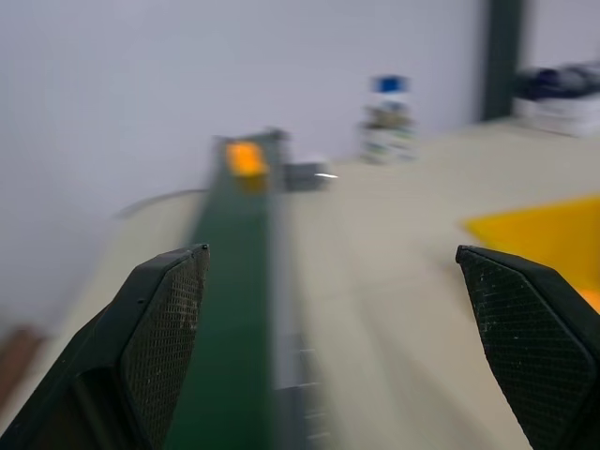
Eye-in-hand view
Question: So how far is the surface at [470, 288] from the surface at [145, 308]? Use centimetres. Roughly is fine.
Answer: Roughly 8 centimetres

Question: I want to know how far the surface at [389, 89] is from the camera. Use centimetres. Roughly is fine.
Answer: Roughly 59 centimetres

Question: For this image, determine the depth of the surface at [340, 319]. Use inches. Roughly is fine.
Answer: Roughly 12 inches

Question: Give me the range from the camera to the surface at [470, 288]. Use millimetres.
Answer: Roughly 99 millimetres

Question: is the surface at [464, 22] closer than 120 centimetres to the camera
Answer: Yes

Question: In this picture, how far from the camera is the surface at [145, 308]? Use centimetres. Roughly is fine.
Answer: Roughly 7 centimetres

